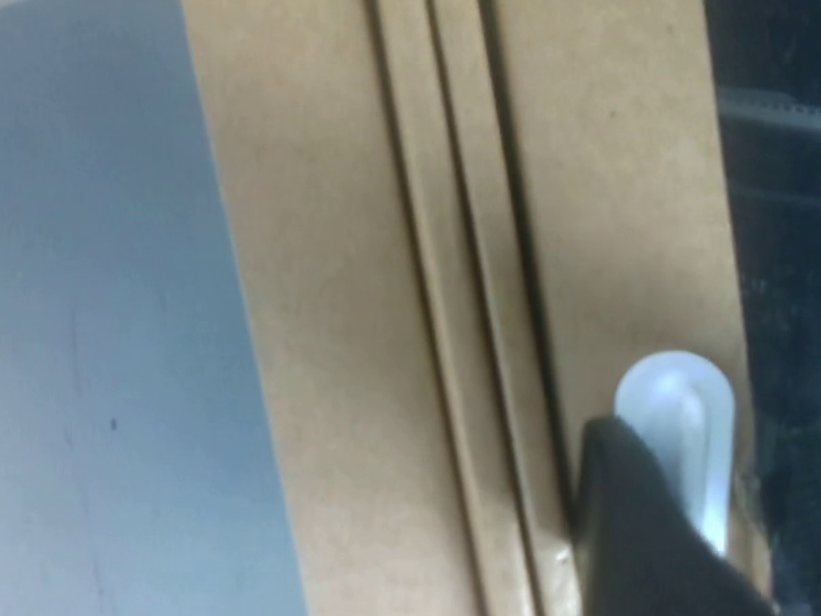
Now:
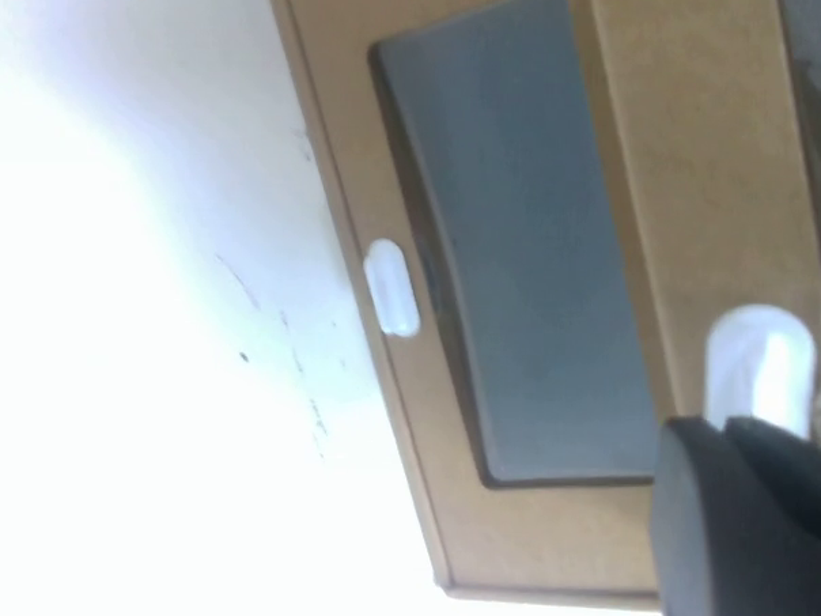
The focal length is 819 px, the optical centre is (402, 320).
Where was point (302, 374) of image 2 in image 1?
out of view
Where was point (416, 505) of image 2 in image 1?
out of view
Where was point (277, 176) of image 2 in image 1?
out of view
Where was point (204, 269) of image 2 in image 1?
out of view
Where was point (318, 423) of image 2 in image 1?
out of view
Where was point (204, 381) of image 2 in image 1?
out of view
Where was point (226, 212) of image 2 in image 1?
out of view
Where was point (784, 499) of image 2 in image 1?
on the gripper
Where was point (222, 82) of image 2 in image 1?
out of view
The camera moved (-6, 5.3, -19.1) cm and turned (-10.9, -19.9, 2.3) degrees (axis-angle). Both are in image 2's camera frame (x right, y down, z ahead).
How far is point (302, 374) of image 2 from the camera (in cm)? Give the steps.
In image 1: out of view, so can't triangulate
Estimated depth ~ 30.6 cm
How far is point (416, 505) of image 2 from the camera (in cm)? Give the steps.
In image 1: out of view, so can't triangulate
Estimated depth ~ 36.1 cm
